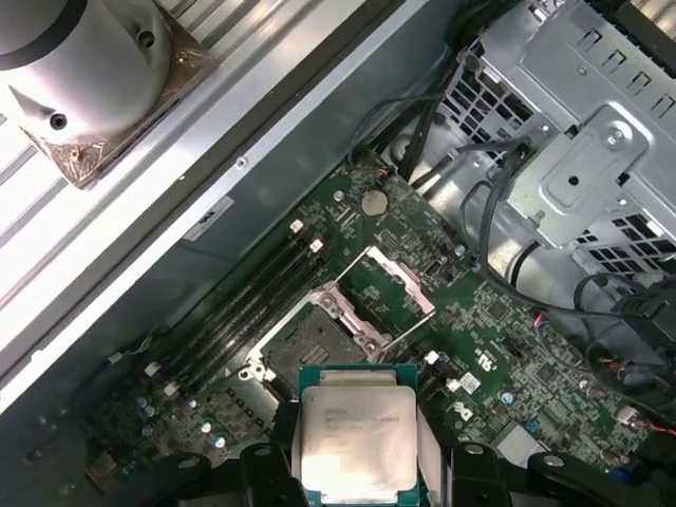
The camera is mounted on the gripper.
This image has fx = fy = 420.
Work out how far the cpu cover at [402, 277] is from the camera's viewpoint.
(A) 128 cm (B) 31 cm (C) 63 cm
(B) 31 cm
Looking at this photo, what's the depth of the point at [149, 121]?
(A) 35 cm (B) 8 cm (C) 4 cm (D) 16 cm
(A) 35 cm
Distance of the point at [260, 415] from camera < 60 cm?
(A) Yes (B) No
(A) Yes
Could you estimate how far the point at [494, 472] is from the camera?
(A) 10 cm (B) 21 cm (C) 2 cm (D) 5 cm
(A) 10 cm
